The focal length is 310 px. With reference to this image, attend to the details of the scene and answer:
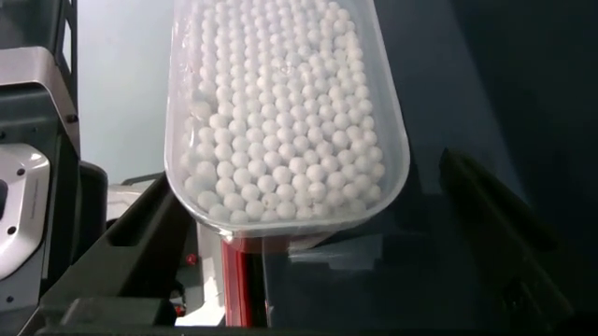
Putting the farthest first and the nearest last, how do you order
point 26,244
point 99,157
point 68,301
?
1. point 99,157
2. point 26,244
3. point 68,301

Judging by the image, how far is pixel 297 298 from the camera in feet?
0.47

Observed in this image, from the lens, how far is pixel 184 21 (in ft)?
0.32

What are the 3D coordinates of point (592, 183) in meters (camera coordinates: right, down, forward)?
(0.147, 0.008, 0.150)

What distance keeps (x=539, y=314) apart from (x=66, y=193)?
395 millimetres

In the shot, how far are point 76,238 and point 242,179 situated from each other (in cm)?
35.3

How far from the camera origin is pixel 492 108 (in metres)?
0.17

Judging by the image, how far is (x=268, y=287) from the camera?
0.480 feet

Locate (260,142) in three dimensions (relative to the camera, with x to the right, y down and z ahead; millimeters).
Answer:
(-10, -7, 83)

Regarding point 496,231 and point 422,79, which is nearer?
point 496,231

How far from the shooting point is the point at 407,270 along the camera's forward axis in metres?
0.14

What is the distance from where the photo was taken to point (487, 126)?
16.8 centimetres

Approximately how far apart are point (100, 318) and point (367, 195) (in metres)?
0.06

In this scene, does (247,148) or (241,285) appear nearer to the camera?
(247,148)

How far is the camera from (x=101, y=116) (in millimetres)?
1071

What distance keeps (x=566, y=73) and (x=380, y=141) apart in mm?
163

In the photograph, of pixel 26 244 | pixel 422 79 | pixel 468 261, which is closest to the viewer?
pixel 468 261

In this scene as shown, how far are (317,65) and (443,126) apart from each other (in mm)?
109

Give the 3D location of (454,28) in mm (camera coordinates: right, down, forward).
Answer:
(101, -89, 193)

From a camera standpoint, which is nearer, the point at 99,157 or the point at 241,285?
the point at 241,285

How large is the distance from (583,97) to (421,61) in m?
0.09

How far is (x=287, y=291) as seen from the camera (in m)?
0.14

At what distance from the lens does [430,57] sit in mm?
189
